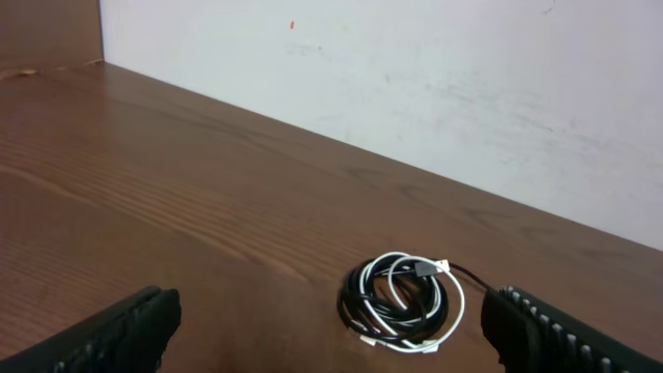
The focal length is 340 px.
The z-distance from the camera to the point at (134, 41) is 23.1 in.
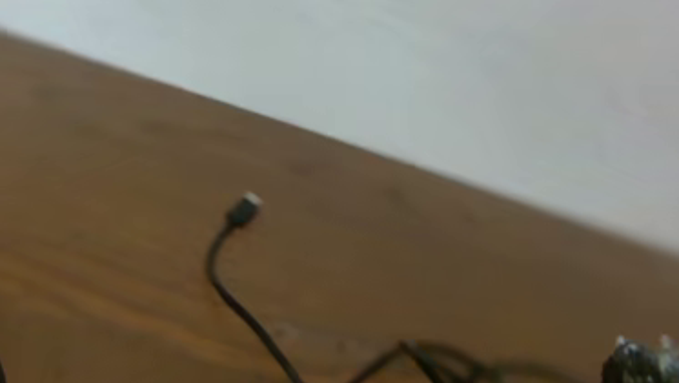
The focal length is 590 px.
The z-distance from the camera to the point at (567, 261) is 21.9 in.
